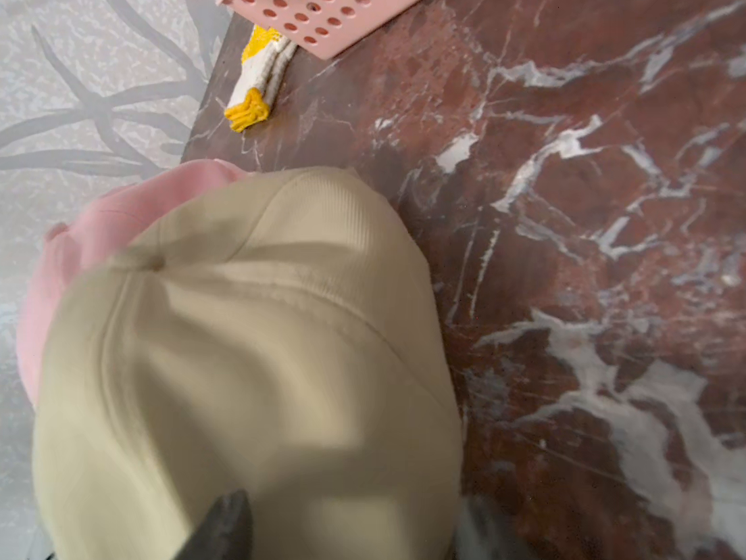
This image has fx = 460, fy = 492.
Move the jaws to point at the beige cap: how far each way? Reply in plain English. Needs 1.0 inches left and 0.6 inches up to point at the beige cap.
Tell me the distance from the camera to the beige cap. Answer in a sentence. It's 4.3 inches away.
